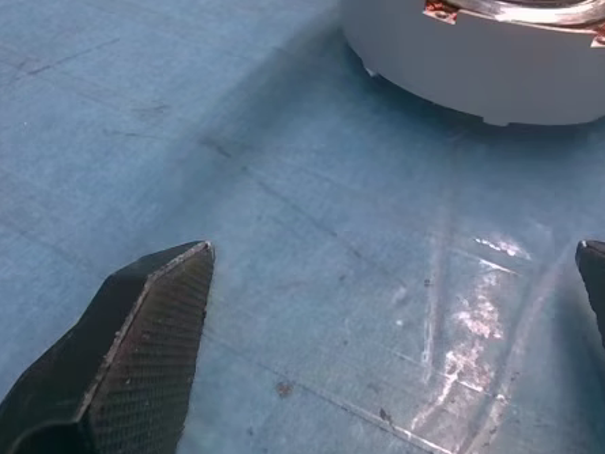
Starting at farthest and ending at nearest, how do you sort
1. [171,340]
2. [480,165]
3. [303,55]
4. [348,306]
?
1. [303,55]
2. [480,165]
3. [348,306]
4. [171,340]

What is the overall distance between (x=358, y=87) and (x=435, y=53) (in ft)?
0.111

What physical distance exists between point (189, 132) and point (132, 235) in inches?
1.36

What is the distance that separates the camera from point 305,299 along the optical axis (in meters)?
0.106

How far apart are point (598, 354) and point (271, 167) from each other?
3.17 inches

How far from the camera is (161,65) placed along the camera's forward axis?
15.5cm

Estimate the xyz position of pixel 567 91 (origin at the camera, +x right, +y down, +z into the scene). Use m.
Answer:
(0.062, -0.032, 0.120)

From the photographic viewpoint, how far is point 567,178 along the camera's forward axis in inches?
5.01

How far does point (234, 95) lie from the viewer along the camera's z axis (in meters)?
0.146

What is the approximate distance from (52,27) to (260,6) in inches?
2.59

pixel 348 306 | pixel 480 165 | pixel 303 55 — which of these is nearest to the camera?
pixel 348 306

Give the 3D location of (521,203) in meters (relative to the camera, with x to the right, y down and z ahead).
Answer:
(0.052, -0.006, 0.122)

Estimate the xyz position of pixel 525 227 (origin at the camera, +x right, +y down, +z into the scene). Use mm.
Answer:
(50, 0, 117)

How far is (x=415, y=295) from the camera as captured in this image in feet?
0.348

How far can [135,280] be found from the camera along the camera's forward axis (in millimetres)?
78

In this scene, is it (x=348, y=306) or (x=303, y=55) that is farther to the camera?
(x=303, y=55)

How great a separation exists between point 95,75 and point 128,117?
0.074 ft

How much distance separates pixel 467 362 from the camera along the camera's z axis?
9.7cm

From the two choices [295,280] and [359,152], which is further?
[359,152]

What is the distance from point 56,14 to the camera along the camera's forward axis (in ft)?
0.569

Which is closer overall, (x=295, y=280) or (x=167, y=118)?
(x=295, y=280)

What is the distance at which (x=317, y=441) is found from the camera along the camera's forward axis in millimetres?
89

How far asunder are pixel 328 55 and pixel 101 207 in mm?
82
